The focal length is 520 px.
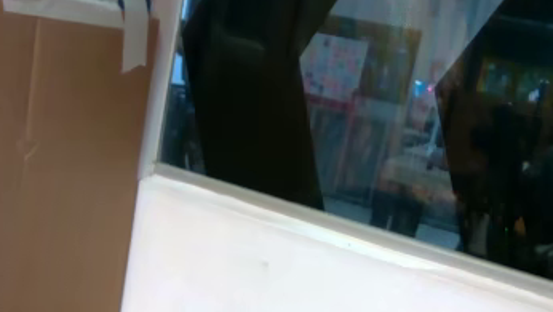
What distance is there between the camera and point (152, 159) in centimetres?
86.6

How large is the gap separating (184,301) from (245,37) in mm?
433

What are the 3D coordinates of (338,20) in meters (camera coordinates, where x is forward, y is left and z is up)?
(0.763, -0.092, 0.199)

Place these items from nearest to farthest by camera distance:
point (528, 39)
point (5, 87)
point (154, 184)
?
1. point (5, 87)
2. point (528, 39)
3. point (154, 184)

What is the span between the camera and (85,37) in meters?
0.684

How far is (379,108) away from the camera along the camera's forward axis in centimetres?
74.3

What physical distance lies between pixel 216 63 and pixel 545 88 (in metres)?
0.489

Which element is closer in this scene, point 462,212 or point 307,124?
point 462,212

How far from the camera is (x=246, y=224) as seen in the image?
796 millimetres

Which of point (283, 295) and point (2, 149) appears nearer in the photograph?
point (2, 149)

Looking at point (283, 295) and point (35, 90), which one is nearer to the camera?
point (35, 90)

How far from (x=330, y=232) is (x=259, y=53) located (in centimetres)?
29.6

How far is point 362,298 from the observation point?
725 millimetres

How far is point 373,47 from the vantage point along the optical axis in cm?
74.3

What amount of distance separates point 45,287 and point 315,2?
554 millimetres

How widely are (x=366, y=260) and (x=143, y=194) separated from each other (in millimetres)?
386

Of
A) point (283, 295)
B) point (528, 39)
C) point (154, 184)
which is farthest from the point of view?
point (154, 184)

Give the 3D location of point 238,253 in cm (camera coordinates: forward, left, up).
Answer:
(80.3, 5.6, -15.1)

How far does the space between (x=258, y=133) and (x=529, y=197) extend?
0.407 meters

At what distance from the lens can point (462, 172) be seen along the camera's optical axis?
0.701 metres

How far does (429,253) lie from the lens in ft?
2.316

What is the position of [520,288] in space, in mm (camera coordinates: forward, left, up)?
(650, -319, -173)

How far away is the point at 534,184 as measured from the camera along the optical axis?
0.665 m
